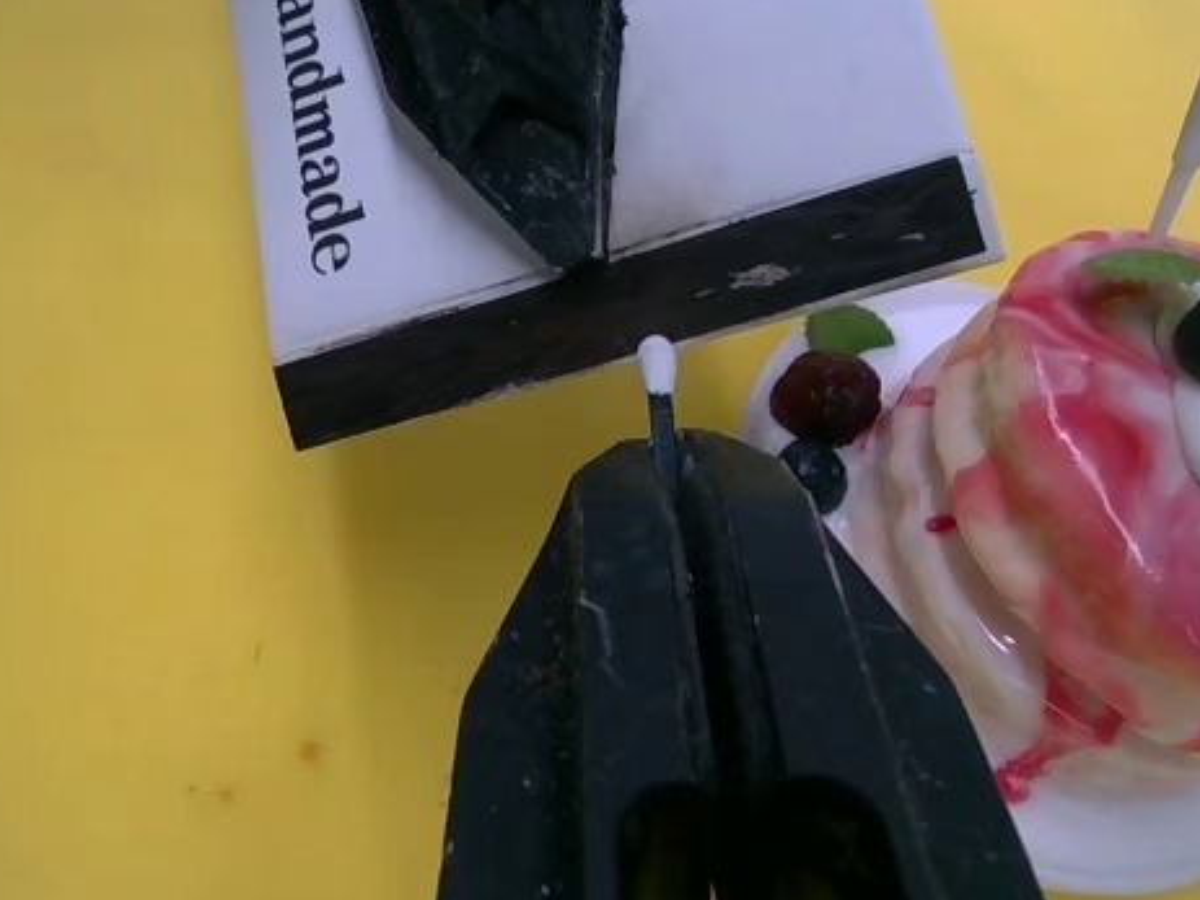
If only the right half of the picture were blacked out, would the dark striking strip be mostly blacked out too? yes
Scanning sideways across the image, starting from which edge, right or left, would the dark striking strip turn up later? left
